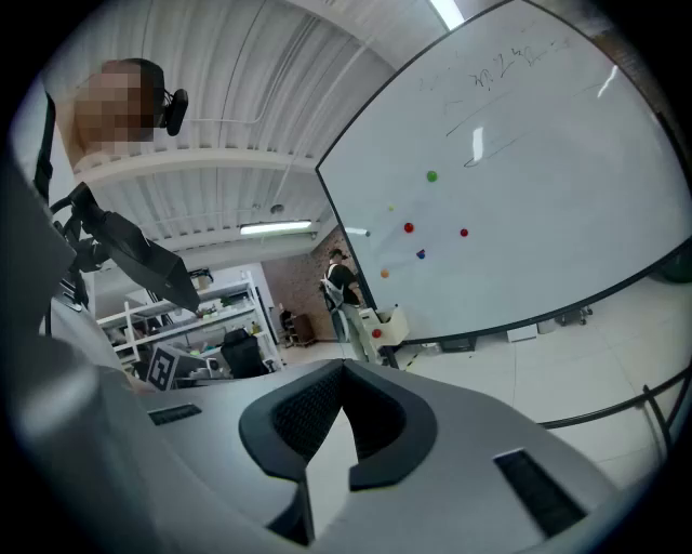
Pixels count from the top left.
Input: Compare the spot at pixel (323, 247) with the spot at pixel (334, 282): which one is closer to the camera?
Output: the spot at pixel (334, 282)
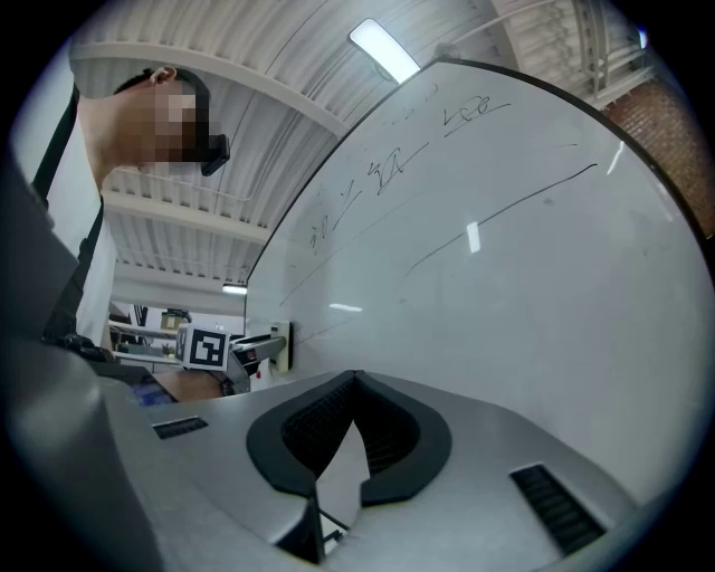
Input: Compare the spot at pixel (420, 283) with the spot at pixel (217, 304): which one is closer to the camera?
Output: the spot at pixel (420, 283)
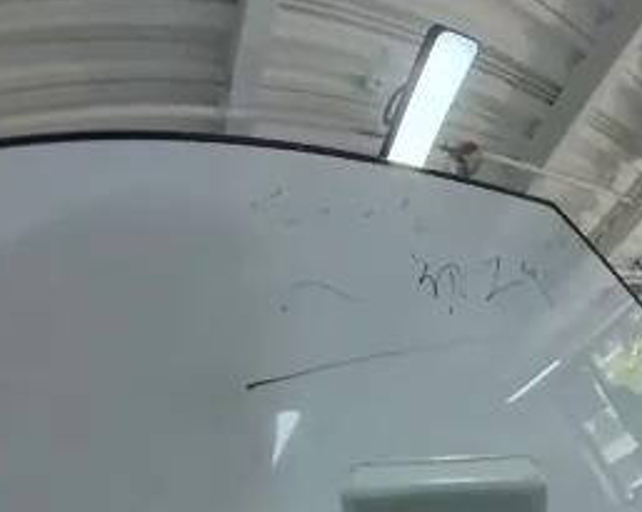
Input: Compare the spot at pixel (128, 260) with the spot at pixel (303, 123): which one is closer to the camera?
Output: the spot at pixel (128, 260)
